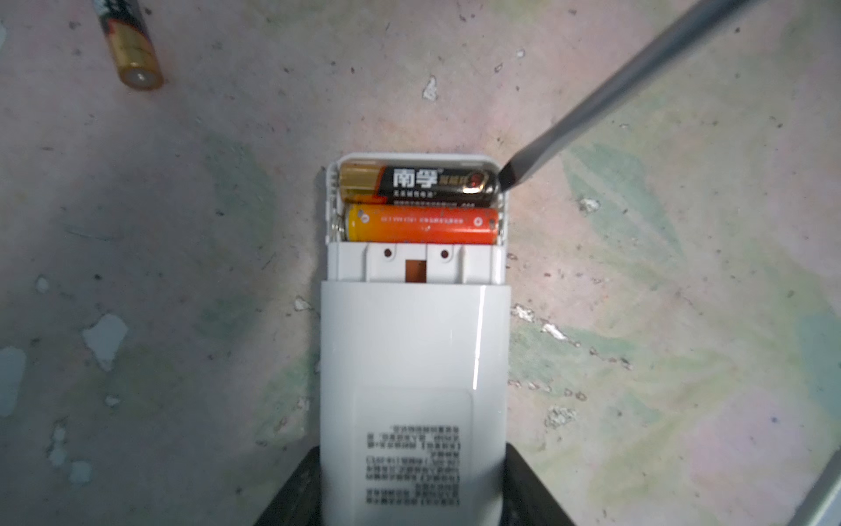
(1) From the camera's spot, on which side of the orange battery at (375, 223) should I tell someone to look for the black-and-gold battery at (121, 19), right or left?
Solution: left
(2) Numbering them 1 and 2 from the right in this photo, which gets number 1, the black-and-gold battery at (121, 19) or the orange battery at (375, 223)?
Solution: the orange battery
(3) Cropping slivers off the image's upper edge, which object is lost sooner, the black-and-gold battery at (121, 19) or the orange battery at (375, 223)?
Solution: the black-and-gold battery
